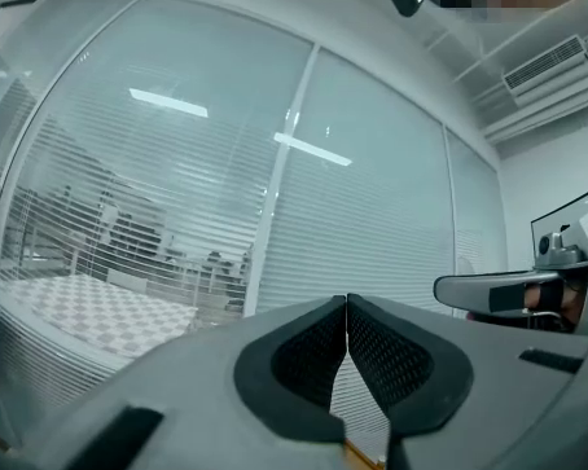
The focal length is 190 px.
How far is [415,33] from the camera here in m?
1.016

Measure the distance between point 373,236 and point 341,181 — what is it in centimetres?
26.5

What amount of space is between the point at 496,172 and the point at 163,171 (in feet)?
8.493

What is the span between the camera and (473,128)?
117.0cm

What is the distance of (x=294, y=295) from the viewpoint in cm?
66.7

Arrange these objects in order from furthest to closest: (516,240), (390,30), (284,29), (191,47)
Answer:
(516,240) → (390,30) → (284,29) → (191,47)

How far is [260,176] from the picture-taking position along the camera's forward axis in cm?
65.9

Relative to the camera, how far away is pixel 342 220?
0.736 m

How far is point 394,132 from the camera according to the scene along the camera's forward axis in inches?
33.81

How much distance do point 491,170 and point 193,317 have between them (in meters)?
2.440

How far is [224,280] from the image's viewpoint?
1.998ft

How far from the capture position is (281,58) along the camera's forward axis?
2.286 ft

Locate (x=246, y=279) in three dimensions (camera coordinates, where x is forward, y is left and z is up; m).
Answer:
(0.626, 0.148, -0.138)

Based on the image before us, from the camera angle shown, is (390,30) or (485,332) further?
(390,30)

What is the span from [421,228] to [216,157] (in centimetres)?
95.7

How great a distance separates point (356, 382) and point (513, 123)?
8.270ft

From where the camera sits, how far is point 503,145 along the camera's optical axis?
1.301 m

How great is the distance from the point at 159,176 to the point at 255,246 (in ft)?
1.223

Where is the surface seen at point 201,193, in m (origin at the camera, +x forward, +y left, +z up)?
(0.602, 0.294, 0.122)

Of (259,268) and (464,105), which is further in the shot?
(464,105)

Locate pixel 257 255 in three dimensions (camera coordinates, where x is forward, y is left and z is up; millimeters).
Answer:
(625, 115, -65)

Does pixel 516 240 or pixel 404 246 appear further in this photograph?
pixel 516 240

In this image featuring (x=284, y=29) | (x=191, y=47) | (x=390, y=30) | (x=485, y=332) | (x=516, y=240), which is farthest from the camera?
(x=516, y=240)
